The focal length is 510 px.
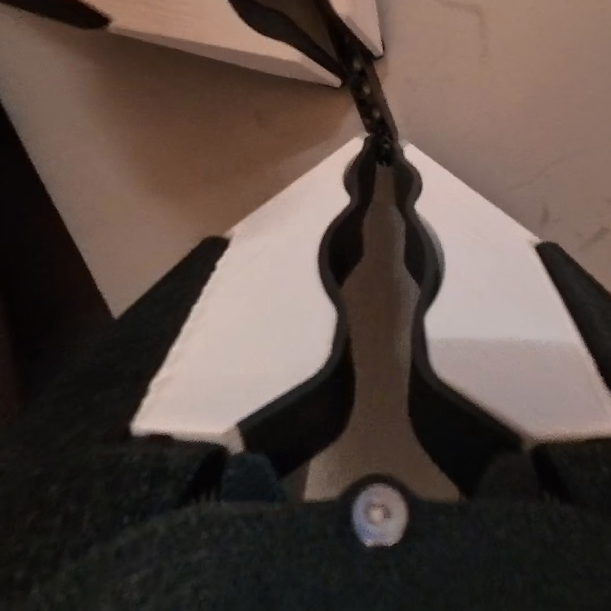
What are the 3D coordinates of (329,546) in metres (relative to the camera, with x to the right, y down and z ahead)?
(0.003, 0.022, 0.056)

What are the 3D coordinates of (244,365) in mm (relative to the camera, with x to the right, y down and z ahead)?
(-7, 7, 78)

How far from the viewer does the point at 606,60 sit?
120mm

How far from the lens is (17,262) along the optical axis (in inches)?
8.75

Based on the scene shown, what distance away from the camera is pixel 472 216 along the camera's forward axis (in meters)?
0.10

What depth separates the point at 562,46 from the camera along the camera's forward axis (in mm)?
122

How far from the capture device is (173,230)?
20.7cm

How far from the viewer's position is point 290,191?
4.28 inches

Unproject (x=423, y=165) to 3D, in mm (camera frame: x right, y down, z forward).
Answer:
(28, -34, 113)

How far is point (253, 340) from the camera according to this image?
0.266 feet

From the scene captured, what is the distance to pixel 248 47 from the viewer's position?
11.9 cm

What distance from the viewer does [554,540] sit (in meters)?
0.05
